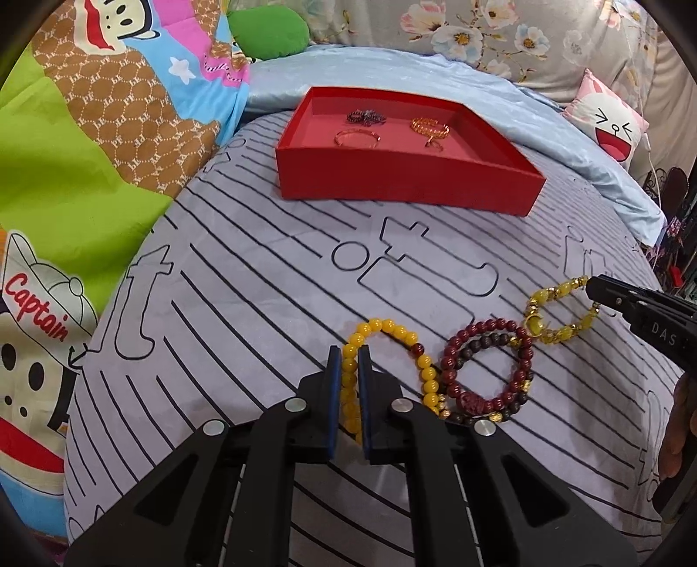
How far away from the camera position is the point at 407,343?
143 millimetres

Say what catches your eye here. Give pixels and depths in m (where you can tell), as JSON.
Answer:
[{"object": "thin bangle", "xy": [355, 138]}, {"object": "colourful cartoon quilt", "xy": [87, 175]}, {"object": "gold band", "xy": [429, 127]}, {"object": "red tray", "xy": [392, 183], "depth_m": 0.203}, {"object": "dark chain", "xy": [366, 117]}, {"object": "round yellow bead bracelet", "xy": [392, 332]}]

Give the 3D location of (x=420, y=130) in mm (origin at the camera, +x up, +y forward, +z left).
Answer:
(217, 327, -102)

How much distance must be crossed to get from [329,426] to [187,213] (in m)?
0.215

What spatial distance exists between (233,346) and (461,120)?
427mm

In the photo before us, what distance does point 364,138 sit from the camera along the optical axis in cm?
29.9

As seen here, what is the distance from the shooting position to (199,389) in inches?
4.76

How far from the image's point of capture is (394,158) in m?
0.183

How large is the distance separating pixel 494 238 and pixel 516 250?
23 mm

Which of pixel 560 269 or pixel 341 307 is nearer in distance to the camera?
pixel 341 307

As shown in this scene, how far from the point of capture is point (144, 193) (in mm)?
216

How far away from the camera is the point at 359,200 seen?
0.218 metres

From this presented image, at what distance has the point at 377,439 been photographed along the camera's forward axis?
0.065m

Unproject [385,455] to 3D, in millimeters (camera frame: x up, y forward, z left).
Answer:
(-47, 62, -10)

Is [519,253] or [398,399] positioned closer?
[398,399]

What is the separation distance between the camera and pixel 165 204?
22.6cm

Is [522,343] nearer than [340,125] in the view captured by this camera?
Yes

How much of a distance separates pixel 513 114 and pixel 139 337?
2.281 feet
